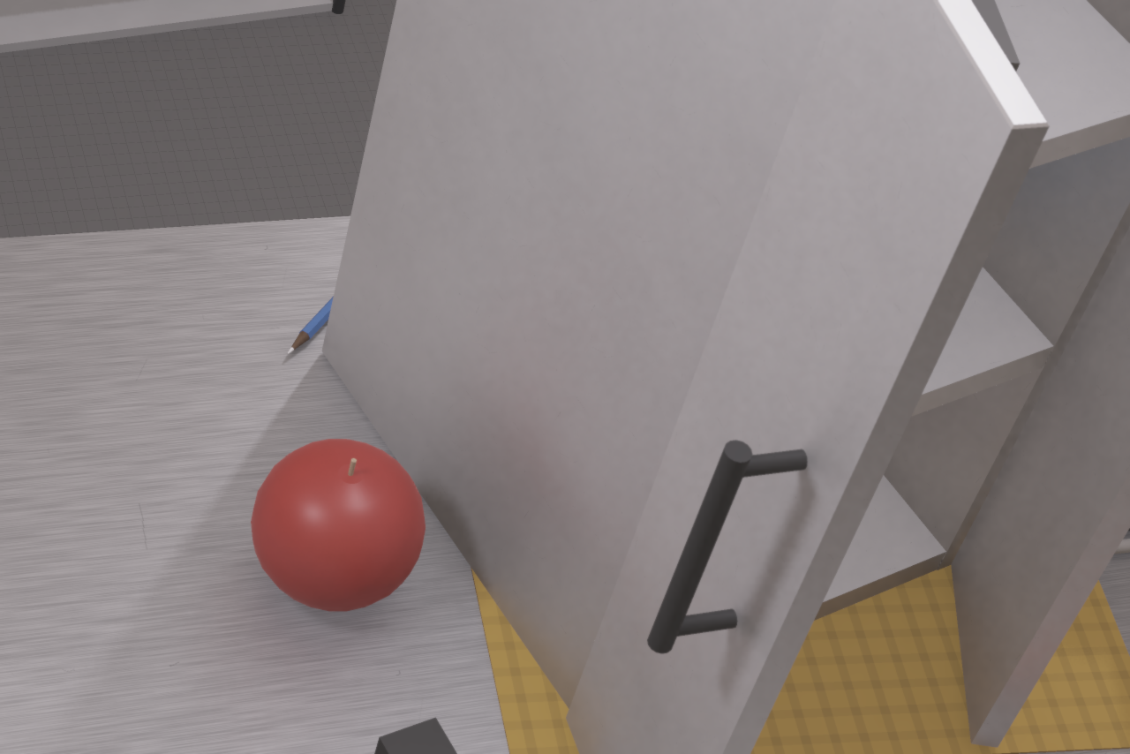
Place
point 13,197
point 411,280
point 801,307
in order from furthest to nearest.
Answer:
point 13,197 > point 411,280 > point 801,307

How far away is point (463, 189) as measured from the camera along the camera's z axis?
3.854ft

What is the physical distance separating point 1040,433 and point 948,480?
88mm

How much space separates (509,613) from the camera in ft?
4.12

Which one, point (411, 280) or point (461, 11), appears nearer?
point (461, 11)

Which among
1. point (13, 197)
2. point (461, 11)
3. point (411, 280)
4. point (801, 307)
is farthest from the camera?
point (13, 197)

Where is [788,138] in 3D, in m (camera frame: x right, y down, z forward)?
(0.083, -0.089, 0.943)

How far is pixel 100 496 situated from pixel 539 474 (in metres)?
0.23

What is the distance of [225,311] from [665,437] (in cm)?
35.9

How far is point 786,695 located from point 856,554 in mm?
94

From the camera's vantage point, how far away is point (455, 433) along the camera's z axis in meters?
1.25

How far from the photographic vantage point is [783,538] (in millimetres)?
981

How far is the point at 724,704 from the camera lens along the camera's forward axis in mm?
1048

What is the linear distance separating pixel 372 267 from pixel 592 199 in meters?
0.22

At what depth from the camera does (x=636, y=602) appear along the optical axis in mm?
1125

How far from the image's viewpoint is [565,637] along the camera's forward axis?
1213 mm

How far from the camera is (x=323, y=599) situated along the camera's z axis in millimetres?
1204

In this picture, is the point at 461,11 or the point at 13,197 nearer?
the point at 461,11

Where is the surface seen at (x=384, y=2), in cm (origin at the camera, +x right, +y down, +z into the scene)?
(-20.3, -42.1, 284.2)

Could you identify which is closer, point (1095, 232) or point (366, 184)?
point (1095, 232)

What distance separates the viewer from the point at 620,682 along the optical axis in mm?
1153

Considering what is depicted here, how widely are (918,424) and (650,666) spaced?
0.889 ft

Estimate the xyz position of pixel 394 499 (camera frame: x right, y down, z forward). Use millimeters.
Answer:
(-81, 58, 1203)
